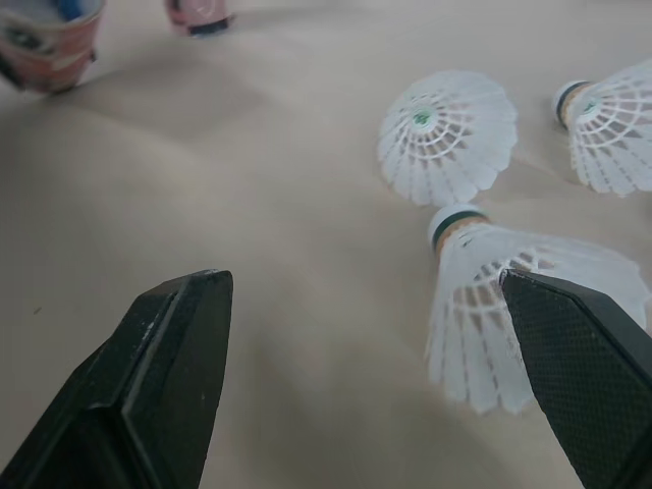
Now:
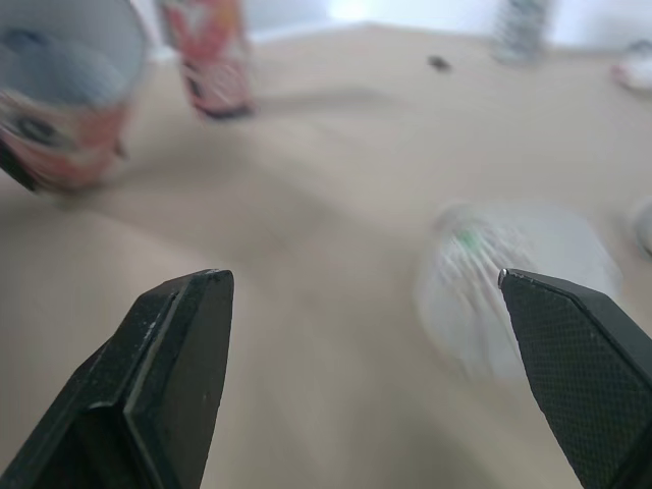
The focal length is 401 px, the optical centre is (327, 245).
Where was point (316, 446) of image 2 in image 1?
[333, 246]
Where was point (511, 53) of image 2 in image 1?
out of view
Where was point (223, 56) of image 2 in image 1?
out of view
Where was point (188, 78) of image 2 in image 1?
out of view
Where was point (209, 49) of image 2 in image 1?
out of view
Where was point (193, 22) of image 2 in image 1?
out of view
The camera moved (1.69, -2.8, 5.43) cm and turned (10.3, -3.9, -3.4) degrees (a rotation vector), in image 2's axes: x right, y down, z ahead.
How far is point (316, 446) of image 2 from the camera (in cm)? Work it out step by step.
Same point in image 1: (333, 246)
Lens distortion: small
Corrected for the turn = (333, 246) rotated by (-10.3, 3.9, 3.4) degrees = (359, 320)
Shift in y = 320 − 446 = -126 px
Pixels from centre = 320 − 245 = 75 px
Depth = (focal length × move down − pixels from centre × move ahead) / shift = (401 × (-2.8) − 75 × 5.43) / (-126) = (-1122.8 − 407.25) / (-126) = -1530.05 / (-126) = 12.1 cm
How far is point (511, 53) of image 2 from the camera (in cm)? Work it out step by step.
Same point in image 1: out of view, so can't triangulate
Depth ≈ 50.4 cm
